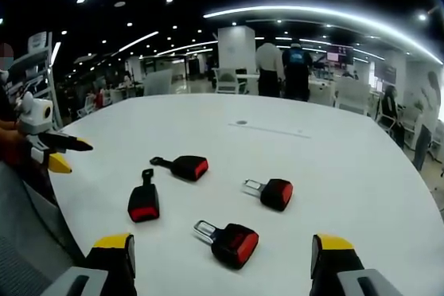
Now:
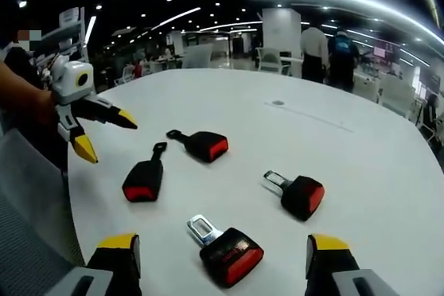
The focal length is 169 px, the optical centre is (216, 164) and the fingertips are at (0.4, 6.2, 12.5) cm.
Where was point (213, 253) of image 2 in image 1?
[221, 244]
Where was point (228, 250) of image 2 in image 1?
[233, 238]
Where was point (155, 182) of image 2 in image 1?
[154, 202]
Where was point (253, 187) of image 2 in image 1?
[236, 194]
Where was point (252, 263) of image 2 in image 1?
[253, 246]
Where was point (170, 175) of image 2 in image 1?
[164, 195]
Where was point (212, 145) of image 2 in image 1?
[196, 166]
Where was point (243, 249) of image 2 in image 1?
[243, 236]
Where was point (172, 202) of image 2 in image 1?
[172, 216]
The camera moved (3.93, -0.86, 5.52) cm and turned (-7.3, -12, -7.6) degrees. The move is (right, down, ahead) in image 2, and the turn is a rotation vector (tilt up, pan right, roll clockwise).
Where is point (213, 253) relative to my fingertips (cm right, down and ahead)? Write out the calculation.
In image 1: (221, 244)
Lens distortion: large, but it has little effect on this depth
Corrected for the turn = (221, 244) rotated by (7.3, 12, 7.6) degrees = (247, 223)
Shift in x = 247 - 213 = 34 px
Pixels from centre = 247 - 216 = 31 px
Depth = (focal length * move right - pixels from centre * move ahead) / shift = (169 * 3.93 - 31 * 5.52) / 34 = (664.17 - 171.12) / 34 = 493.05 / 34 = 14.5 cm
Right of the camera ~ -0.3 cm
Down from the camera ~ 8.5 cm
Offset = (right, down, depth) - fingertips = (-0.3, 8.5, 14.5) - (0.4, 6.2, 12.5) = (-0.7, 2.3, 2.0) cm
Would closing now pinch that exact spot? no
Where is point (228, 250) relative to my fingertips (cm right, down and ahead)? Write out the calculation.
In image 1: (233, 238)
Lens distortion: small
Corrected for the turn = (233, 238) rotated by (7.3, 12, 7.6) degrees = (260, 220)
Shift in x = 260 - 228 = 32 px
Pixels from centre = 260 - 216 = 44 px
Depth = (focal length * move right - pixels from centre * move ahead) / shift = (169 * 3.93 - 44 * 5.52) / 32 = (664.17 - 242.88) / 32 = 421.29 / 32 = 13.2 cm
Right of the camera ~ 1.0 cm
Down from the camera ~ 7.4 cm
Offset = (right, down, depth) - fingertips = (1.0, 7.4, 13.2) - (0.4, 6.2, 12.5) = (0.6, 1.2, 0.7) cm
Would closing now pinch that exact spot? maybe
